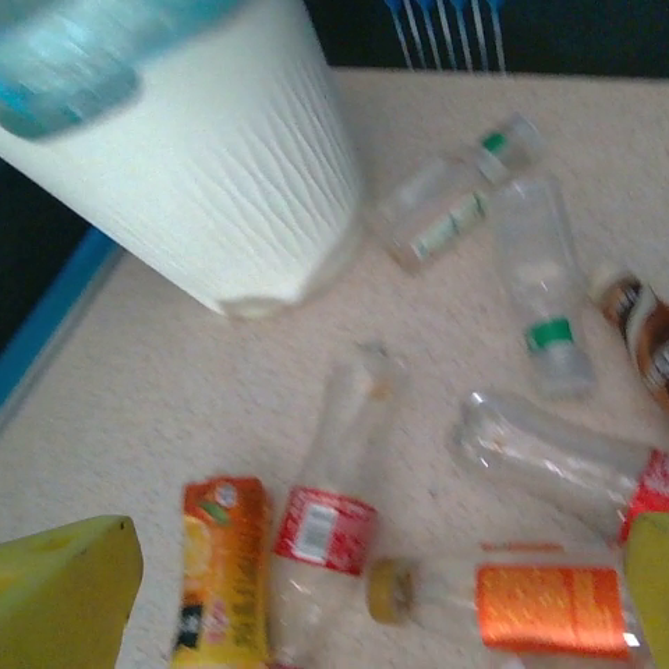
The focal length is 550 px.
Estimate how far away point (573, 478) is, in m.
0.32
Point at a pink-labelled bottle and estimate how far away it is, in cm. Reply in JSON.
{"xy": [329, 521], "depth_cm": 34.9}
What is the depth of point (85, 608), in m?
0.08
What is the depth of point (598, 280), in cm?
39.5
